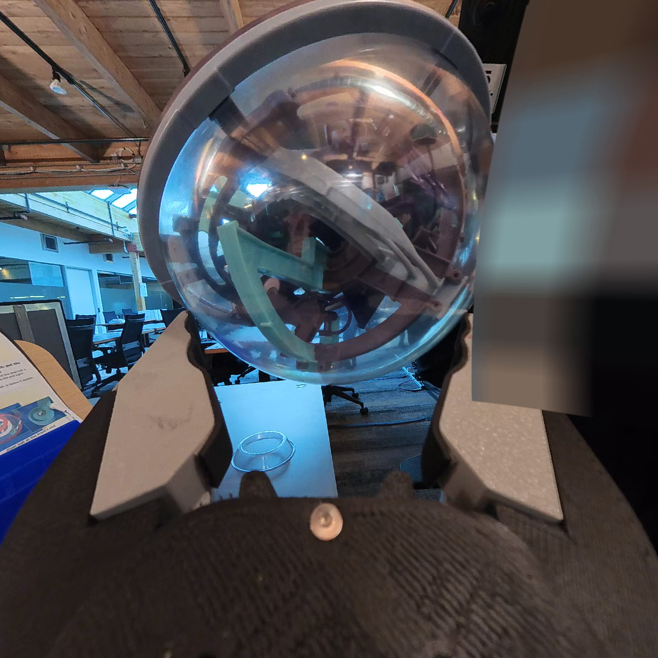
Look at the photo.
**Question:** how far away is the spot at pixel (x=105, y=24) from the camera in this shot
Measure in inches. Use a full sentence.
**Answer:** Along the camera's viewing axis, the spot at pixel (x=105, y=24) is 91.6 inches out.

**Question:** Could you tell me how far apart the spot at pixel (x=192, y=206) and the spot at pixel (x=455, y=455) really are in inches? Use a full sentence.
**Answer:** Measured point to point, the spot at pixel (x=192, y=206) and the spot at pixel (x=455, y=455) are 4.3 inches apart.

**Question:** What's the depth of the spot at pixel (x=263, y=362) in this frame in inches? Use a full sentence.
**Answer:** The z-distance from the camera to the spot at pixel (x=263, y=362) is 4.8 inches.

